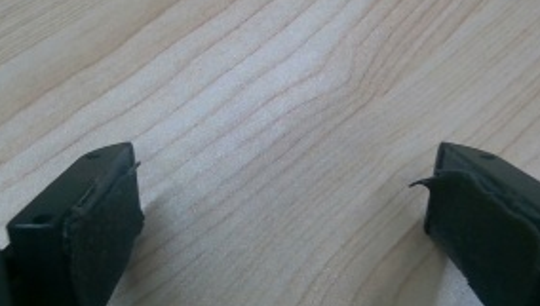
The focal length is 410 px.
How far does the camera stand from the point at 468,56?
13.7 cm

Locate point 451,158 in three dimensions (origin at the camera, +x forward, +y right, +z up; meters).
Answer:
(0.089, 0.038, -0.001)

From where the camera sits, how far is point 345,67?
0.437 feet

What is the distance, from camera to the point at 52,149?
11.6cm

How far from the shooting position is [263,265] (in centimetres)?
10.1

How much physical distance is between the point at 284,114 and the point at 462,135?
0.052 meters

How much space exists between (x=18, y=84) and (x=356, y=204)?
10.8 centimetres

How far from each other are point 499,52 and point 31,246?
143mm

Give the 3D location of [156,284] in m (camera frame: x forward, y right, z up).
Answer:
(0.099, -0.028, -0.032)

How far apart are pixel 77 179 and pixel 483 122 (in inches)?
4.38

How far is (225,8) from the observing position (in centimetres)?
14.4

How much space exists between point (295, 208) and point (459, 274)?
0.044 metres

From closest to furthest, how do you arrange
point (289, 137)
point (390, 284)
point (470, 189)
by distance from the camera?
point (470, 189) → point (390, 284) → point (289, 137)

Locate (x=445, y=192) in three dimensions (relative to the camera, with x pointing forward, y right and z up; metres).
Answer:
(0.088, 0.037, -0.009)

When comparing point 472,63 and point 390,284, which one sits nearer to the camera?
point 390,284

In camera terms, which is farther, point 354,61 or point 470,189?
point 354,61

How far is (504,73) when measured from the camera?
0.134 metres

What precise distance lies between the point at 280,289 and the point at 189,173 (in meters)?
0.040

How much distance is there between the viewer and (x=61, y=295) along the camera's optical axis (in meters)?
0.062

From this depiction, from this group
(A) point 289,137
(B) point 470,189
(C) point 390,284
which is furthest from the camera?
(A) point 289,137

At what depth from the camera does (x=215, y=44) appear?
13.6 centimetres

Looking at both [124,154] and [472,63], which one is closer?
[124,154]

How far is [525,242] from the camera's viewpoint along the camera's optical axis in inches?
2.59
